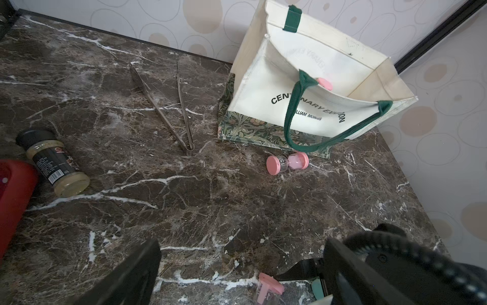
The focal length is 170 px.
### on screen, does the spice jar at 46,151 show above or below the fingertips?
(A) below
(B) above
(B) above

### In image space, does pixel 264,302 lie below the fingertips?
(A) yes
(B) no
(A) yes

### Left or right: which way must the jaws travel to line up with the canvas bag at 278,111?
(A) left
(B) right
(B) right

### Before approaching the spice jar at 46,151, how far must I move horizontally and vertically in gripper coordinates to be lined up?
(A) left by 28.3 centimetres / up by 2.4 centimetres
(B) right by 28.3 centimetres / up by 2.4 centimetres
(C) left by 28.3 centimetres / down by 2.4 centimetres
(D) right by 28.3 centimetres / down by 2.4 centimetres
(C) left by 28.3 centimetres / down by 2.4 centimetres

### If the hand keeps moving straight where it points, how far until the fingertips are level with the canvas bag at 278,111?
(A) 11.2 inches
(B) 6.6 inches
(A) 11.2 inches

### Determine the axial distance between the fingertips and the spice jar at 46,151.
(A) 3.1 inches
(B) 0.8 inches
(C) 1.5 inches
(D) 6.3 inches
(D) 6.3 inches

